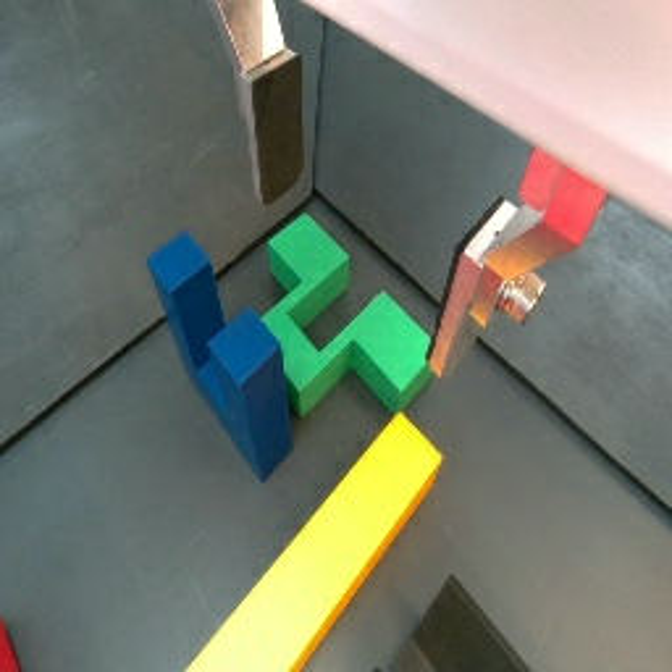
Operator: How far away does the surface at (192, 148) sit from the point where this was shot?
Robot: 365 mm
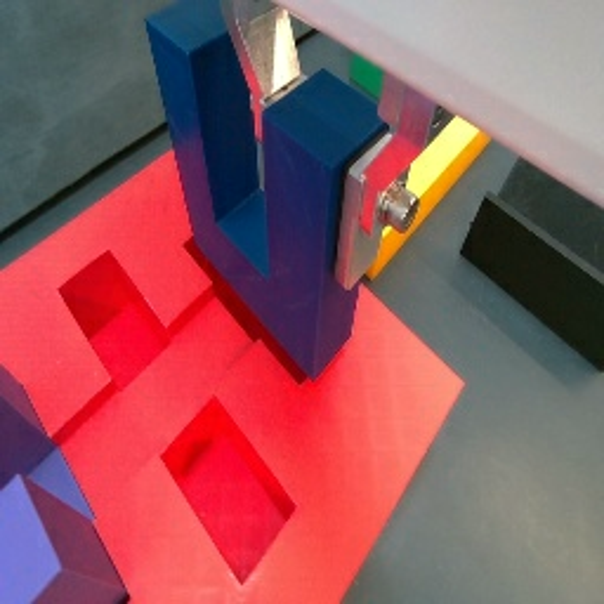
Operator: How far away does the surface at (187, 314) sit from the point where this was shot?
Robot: 217 mm
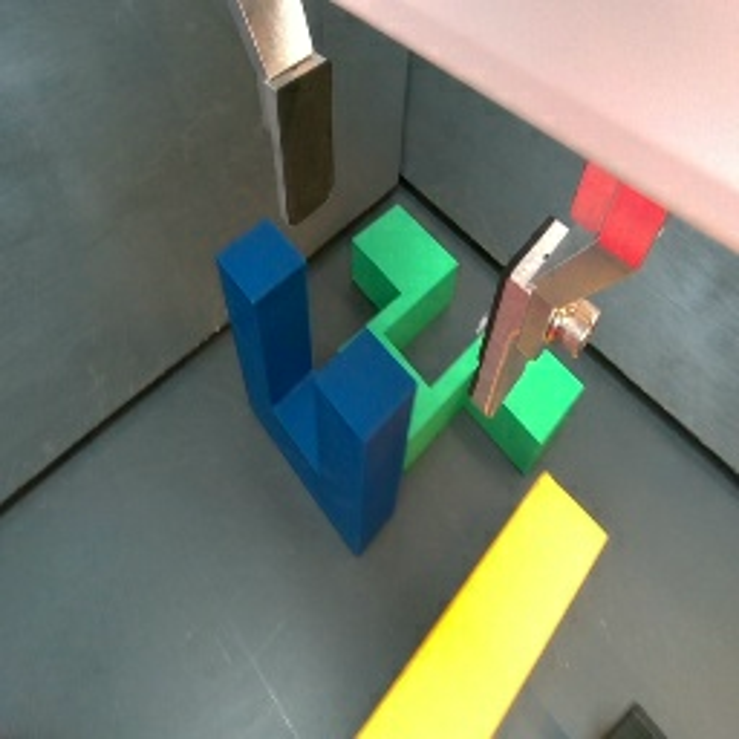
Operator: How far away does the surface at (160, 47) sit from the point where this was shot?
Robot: 260 mm
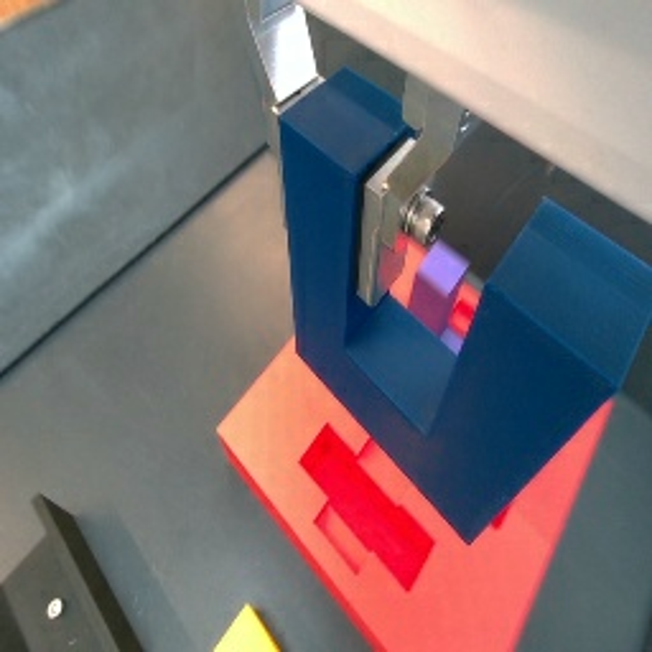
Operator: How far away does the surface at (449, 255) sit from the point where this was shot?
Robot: 319 mm
